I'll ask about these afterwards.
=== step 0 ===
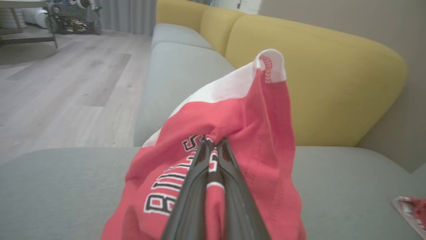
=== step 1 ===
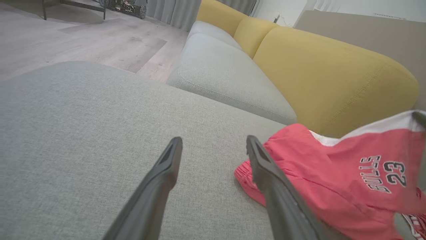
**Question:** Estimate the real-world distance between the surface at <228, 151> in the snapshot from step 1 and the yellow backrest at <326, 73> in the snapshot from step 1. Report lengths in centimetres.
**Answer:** 67

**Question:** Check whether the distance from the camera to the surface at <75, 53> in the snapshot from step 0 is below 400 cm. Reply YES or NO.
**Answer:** YES

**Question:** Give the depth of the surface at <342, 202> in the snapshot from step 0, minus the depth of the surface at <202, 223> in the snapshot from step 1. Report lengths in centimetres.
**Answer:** 15

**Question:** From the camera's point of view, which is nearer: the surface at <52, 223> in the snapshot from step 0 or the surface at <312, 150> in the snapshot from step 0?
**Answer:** surface at <52, 223> in the snapshot from step 0

